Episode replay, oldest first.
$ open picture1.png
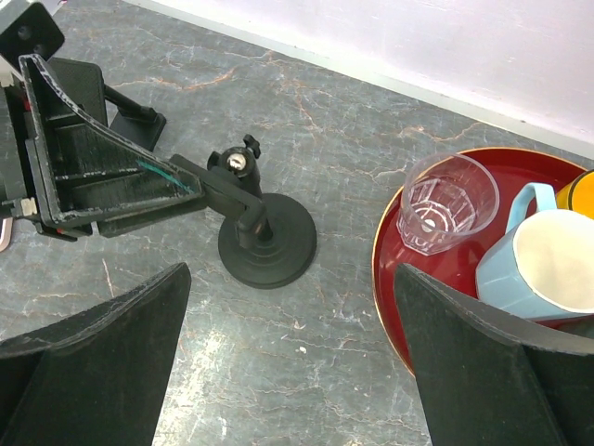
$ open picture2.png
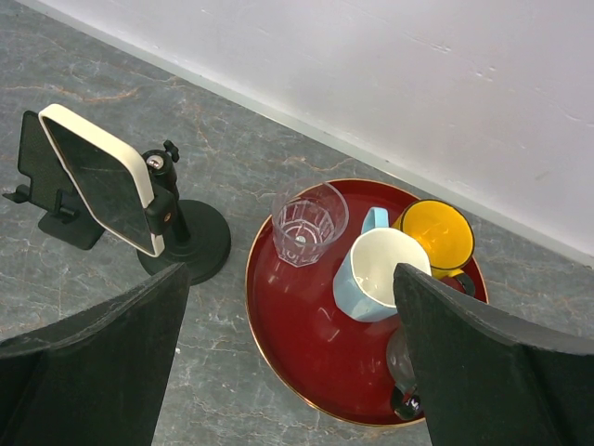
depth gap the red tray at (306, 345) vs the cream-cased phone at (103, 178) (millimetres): 164
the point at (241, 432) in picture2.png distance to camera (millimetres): 370
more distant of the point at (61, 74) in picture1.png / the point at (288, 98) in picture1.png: point at (288, 98) in picture1.png
